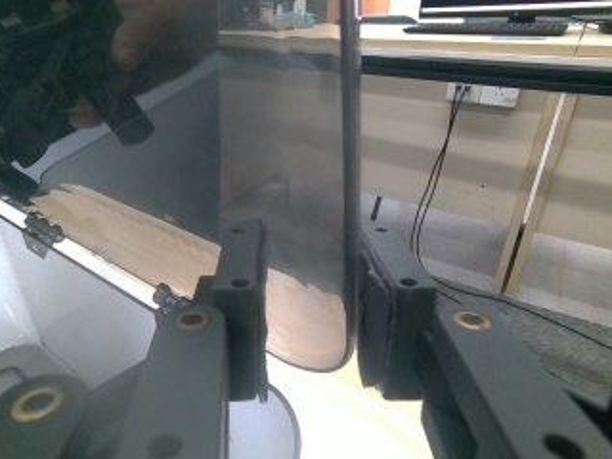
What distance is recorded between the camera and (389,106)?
49.95 inches

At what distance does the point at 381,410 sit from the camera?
22.4 cm

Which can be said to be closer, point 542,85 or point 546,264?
point 542,85

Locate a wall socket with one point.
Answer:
(482, 92)

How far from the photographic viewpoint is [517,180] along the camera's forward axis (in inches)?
47.07

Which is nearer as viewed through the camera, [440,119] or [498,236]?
[440,119]

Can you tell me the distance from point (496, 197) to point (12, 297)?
1245 millimetres

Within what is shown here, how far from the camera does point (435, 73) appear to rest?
0.83 meters

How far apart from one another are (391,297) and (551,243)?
1.77 metres

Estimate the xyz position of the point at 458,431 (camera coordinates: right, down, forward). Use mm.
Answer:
(23, 31, 65)

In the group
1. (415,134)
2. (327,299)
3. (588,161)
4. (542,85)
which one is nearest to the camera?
(327,299)

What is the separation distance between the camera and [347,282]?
0.09 m

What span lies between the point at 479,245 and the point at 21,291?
5.187 ft

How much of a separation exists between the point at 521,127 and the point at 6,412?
4.130 ft

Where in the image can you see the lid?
(285,144)

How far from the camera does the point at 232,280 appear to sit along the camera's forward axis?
7.6 cm

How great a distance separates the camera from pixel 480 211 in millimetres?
1283

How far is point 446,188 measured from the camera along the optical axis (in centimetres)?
129.4

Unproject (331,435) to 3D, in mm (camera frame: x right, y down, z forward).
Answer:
(12, 102, 208)
